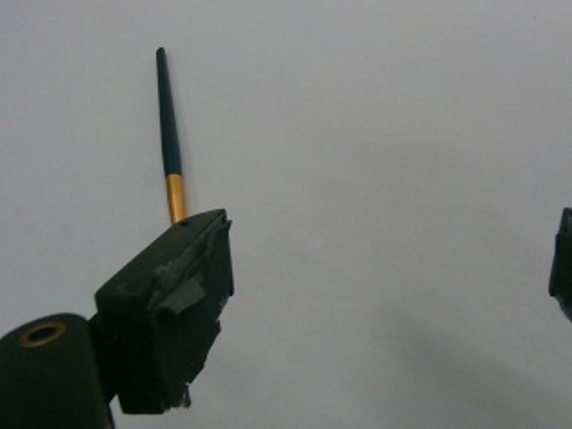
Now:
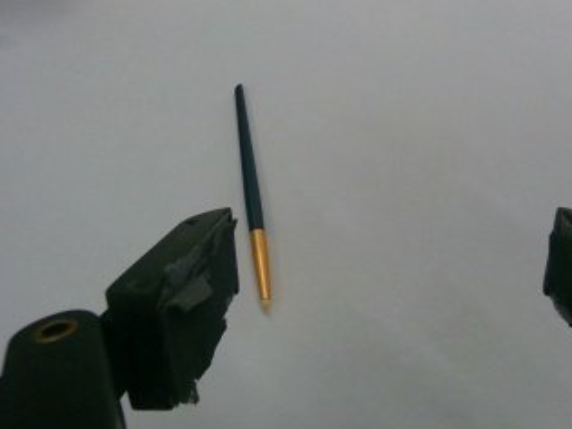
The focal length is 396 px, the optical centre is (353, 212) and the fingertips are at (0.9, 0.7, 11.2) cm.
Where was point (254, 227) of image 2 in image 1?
[170, 172]
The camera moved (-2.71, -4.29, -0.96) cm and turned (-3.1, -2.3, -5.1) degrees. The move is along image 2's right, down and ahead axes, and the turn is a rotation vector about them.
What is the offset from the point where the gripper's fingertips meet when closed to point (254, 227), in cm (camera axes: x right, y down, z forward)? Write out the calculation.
In image 1: (170, 172)
Lens distortion: small
Without the rotation = (170, 172) rotated by (3.1, 2.3, 5.1) degrees = (193, 136)
Disparity in y = 136 - 227 = -91 px
Pixels from centre = 136 - 212 = -76 px
Depth = (focal length * move down - pixels from centre * move ahead) / disparity = (396 * (-4.29) - (-76) * (-0.96)) / (-91) = (-1698.84 - 72.96) / (-91) = -1771.8 / (-91) = 19.5 cm
Right of the camera = (x - centre x) * depth / focal length = (254 - 353) * 19.5 / 396 = -4.9 cm
Down from the camera = (y - centre y) * depth / focal length = (227 - 212) * 19.5 / 396 = 0.7 cm
From the fingertips = (right, down, depth) - fingertips = (-4.9, 0.7, 19.5) - (0.9, 0.7, 11.2) = (-5.8, 0.0, 8.3) cm
Would the fingertips close on that exact spot? no
